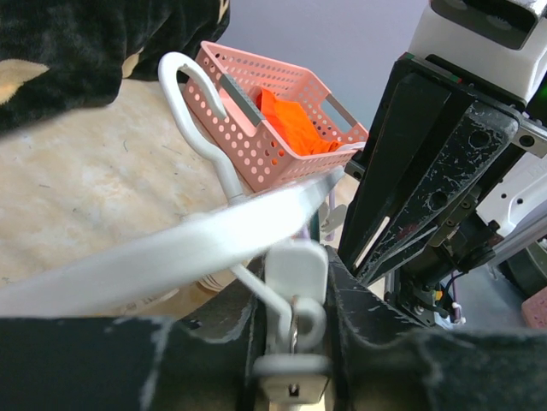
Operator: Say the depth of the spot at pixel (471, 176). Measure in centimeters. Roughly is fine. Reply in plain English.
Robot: The spot at pixel (471, 176) sits 16 cm from the camera.
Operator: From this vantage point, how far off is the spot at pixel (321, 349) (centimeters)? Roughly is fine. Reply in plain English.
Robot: The range from the camera to the spot at pixel (321, 349) is 10 cm.
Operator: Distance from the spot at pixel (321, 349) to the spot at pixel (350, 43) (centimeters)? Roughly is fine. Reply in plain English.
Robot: Between the spot at pixel (350, 43) and the spot at pixel (321, 349), the distance is 75 cm.
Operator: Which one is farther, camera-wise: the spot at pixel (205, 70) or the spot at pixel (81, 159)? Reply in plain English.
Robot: From the camera's viewpoint, the farther of the spot at pixel (205, 70) and the spot at pixel (81, 159) is the spot at pixel (205, 70).
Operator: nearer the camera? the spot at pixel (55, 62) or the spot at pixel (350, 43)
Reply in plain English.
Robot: The nearer to the camera, of the spot at pixel (55, 62) and the spot at pixel (350, 43), is the spot at pixel (55, 62).
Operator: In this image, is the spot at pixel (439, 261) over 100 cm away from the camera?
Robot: nope
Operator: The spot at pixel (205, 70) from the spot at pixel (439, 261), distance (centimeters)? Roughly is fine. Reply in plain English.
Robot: From the spot at pixel (205, 70) to the spot at pixel (439, 261) it is 42 cm.
